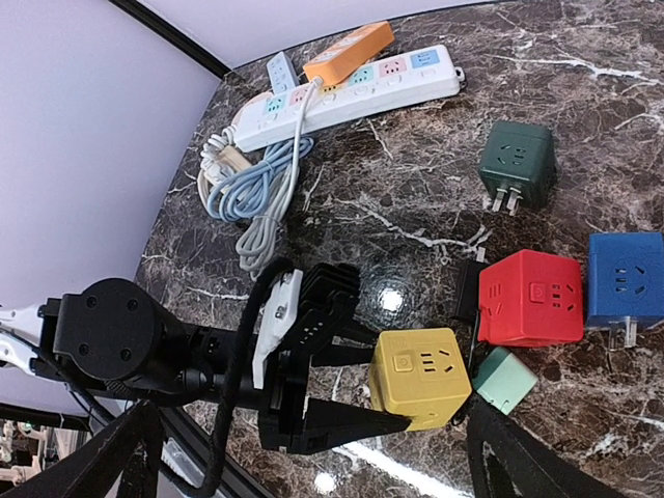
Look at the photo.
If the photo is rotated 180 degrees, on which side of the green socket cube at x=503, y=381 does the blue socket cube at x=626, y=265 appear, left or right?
Left.
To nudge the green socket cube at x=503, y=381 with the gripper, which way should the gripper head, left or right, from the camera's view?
Right.
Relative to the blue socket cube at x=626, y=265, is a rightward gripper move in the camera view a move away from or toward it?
Toward.
